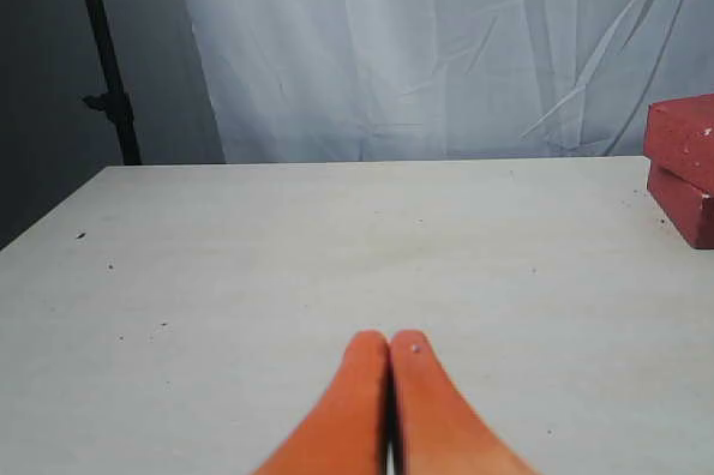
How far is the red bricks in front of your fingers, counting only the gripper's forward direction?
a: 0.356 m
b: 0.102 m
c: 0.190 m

a

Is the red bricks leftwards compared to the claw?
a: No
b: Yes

a

